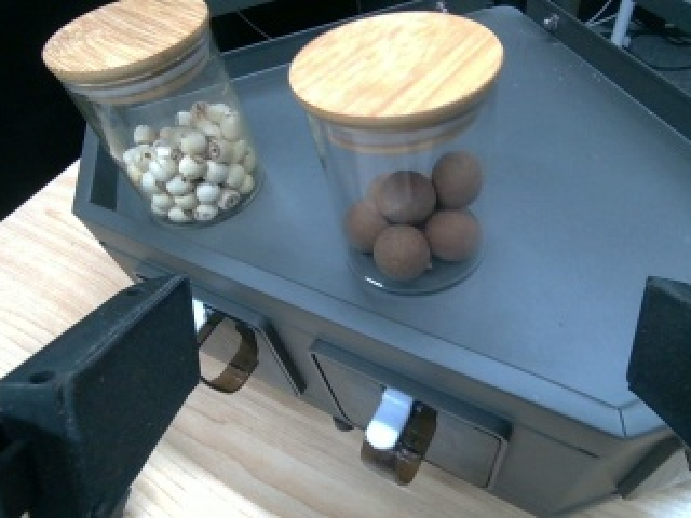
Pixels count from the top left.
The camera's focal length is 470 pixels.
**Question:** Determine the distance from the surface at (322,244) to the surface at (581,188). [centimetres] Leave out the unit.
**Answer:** 12.5

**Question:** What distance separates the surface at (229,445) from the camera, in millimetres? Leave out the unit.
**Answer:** 292

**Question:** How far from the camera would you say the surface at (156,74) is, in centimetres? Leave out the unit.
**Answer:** 18.3

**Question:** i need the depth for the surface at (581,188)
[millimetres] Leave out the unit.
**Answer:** 215

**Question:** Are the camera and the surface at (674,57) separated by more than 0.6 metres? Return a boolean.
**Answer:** True

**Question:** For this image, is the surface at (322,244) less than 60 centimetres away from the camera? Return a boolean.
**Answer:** True

